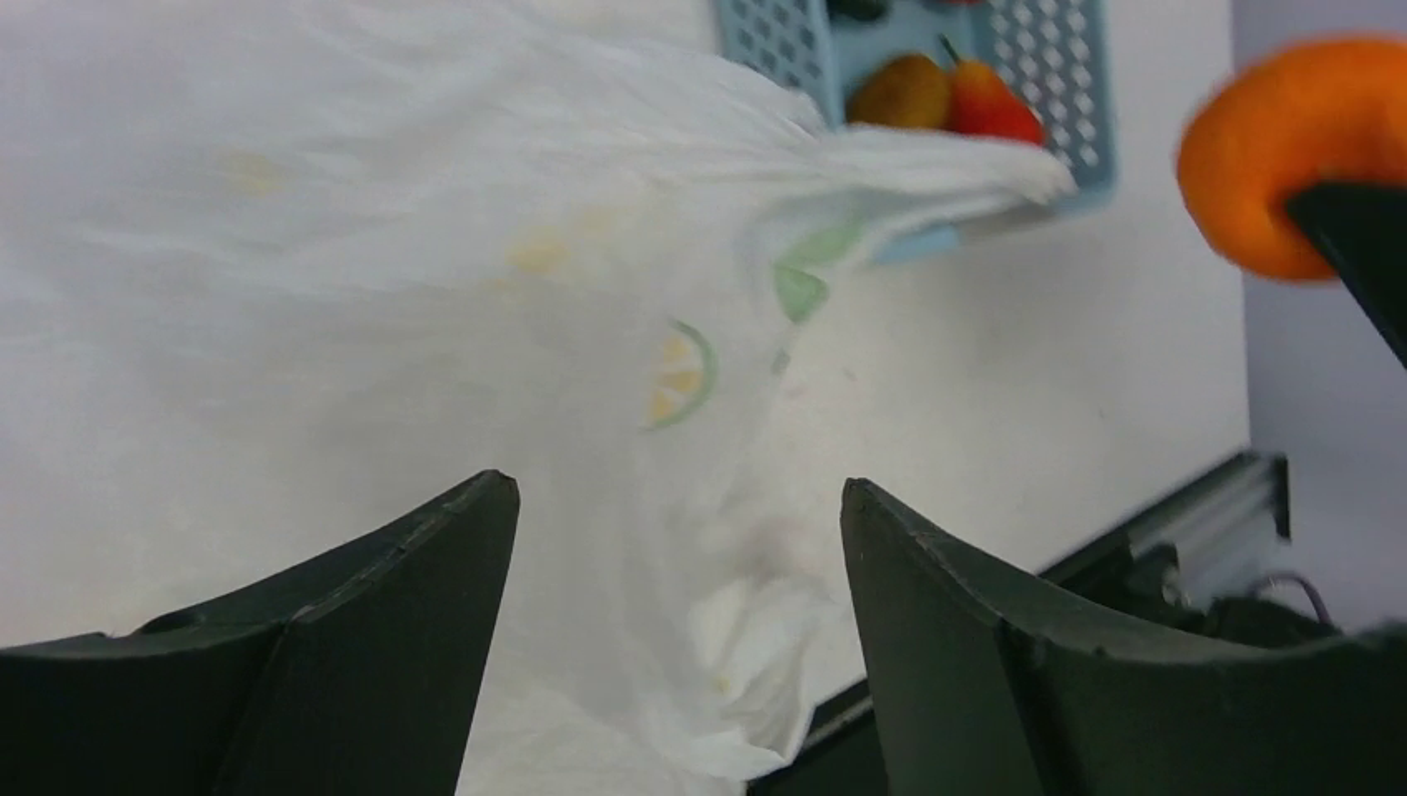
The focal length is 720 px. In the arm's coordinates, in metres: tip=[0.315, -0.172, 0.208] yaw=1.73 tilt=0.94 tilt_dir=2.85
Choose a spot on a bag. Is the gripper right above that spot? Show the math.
Bag: at (427, 241)
Spot straight below the gripper: (459, 414)
Error right in the image ≈ -0.013 m
Error up in the image ≈ 0.076 m
Image right, in the arm's axes = (cos(yaw), sin(yaw)) = (cos(1.73), sin(1.73)) = (-0.159, 0.987)
Image up, in the arm's axes = (-sin(yaw), cos(yaw)) = (-0.987, -0.159)
Move = error right × image right + error up × image up = -0.013 × (-0.159, 0.987) + 0.076 × (-0.987, -0.159) = (-0.073, -0.025) m
Goal = tip + move = (0.315, -0.172) + (-0.073, -0.025) = (0.242, -0.197) m
Distance to move = √((-0.073)² + (-0.025)²) = 0.077 m
Lined up (within 0.02 m)? 0.077 ≥ 0.02, so no
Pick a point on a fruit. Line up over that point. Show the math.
Fruit: at (1301, 125)
Spot straight below the gripper: (459, 414)
Error right in the image ≈ 0.217 m
Error up in the image ≈ 0.105 m
Image right, in the arm's axes = (cos(yaw), sin(yaw)) = (cos(1.73), sin(1.73)) = (-0.159, 0.987)
Image up, in the arm's axes = (-sin(yaw), cos(yaw)) = (-0.987, -0.159)
Move = error right × image right + error up × image up = 0.217 × (-0.159, 0.987) + 0.105 × (-0.987, -0.159) = (-0.138, 0.197) m
Goal = tip + move = (0.315, -0.172) + (-0.138, 0.197) = (0.177, 0.025) m
Distance to move = √((-0.138)² + 0.197²) = 0.241 m
Lined up before moving (within 0.02 m)? 0.241 ≥ 0.02, so no
